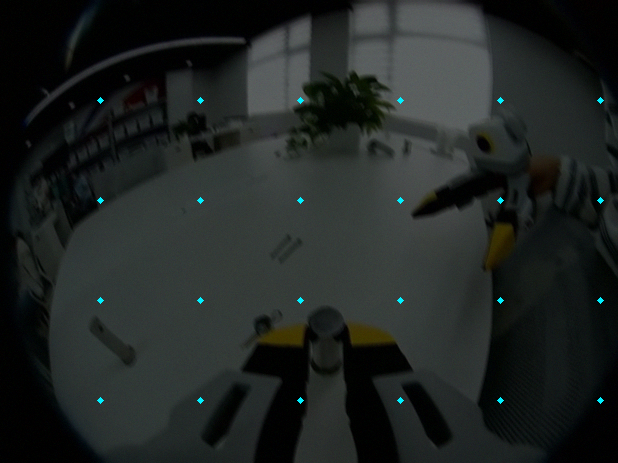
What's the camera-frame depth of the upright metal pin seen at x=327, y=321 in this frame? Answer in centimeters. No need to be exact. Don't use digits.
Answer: Eleven centimetres.
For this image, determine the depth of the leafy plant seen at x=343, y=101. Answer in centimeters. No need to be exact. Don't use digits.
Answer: Sixty-seven centimetres.
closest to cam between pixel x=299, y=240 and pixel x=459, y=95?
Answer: Pixel x=299, y=240.
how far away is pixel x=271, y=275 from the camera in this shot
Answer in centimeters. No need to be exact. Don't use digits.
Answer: Twenty-five centimetres.
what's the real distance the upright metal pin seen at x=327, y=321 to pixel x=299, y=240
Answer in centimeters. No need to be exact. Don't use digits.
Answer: Twenty centimetres.
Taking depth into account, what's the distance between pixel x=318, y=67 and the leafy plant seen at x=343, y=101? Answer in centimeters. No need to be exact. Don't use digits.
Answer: Two hundred thirty-seven centimetres.
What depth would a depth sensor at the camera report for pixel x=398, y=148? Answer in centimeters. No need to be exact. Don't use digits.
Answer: Ninety-eight centimetres.
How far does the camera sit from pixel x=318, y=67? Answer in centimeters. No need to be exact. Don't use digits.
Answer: Two hundred fourteen centimetres.
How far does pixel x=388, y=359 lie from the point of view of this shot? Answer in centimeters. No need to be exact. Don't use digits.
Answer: Seven centimetres.
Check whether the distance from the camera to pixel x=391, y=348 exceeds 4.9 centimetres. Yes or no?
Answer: Yes.
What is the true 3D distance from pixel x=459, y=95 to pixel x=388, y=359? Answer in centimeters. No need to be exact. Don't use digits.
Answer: Two hundred fifty-six centimetres.
